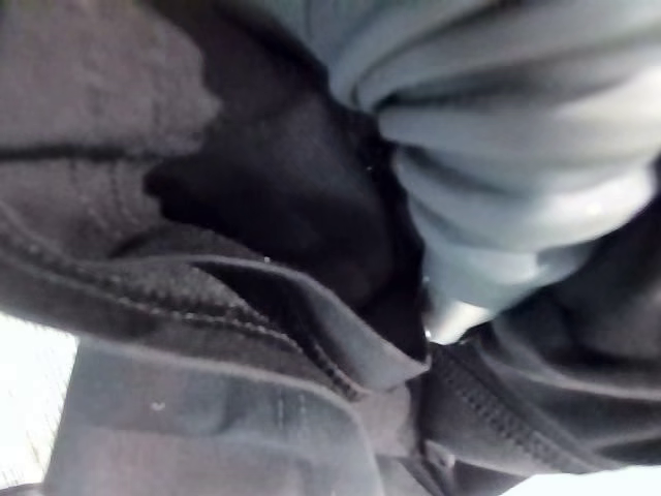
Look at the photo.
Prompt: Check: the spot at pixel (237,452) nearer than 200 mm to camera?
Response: yep

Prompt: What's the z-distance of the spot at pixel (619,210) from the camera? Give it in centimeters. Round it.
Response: 4

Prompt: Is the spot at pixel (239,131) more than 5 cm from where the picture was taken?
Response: yep

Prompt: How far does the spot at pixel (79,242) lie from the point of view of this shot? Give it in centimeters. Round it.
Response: 6

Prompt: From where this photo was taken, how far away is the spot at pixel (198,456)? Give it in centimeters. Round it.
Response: 8

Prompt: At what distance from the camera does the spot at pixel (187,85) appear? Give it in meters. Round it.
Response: 0.07

